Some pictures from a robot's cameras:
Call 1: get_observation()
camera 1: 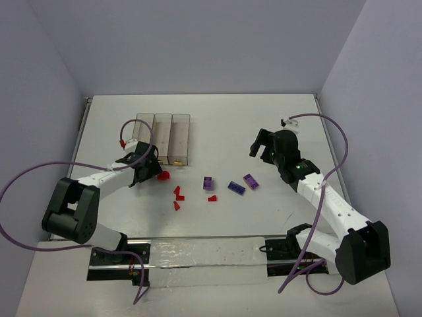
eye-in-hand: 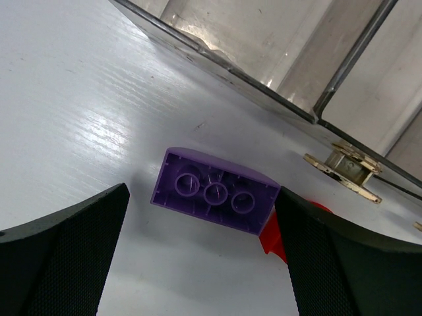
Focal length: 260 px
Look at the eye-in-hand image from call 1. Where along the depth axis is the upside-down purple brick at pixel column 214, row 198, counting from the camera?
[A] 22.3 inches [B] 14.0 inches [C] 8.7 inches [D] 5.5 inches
D
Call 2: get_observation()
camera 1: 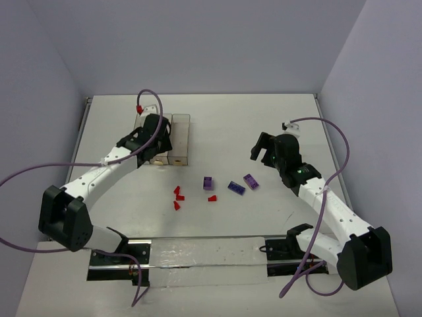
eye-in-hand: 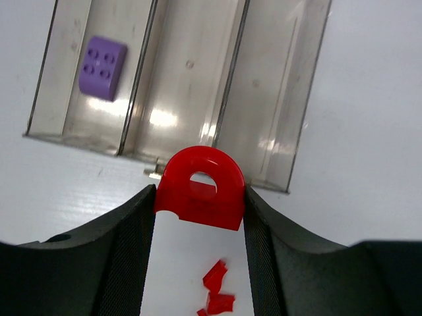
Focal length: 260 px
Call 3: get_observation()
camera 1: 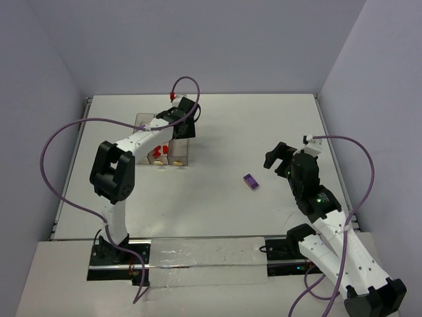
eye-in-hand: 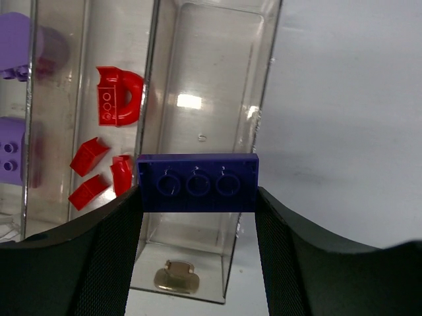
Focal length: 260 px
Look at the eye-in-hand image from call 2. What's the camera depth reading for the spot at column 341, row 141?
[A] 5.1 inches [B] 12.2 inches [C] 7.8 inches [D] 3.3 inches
B
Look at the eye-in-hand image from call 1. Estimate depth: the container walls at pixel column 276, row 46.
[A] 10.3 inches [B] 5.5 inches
B
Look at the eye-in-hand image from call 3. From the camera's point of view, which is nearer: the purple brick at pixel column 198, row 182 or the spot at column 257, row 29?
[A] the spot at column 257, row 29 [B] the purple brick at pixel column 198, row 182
B
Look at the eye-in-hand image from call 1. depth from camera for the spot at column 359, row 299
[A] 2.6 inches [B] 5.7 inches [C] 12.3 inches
A
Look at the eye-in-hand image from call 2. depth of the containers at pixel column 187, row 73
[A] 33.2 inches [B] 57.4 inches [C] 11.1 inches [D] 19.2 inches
C
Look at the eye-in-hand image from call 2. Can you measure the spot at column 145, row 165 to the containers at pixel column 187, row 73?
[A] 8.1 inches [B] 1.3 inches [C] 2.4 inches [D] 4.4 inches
D
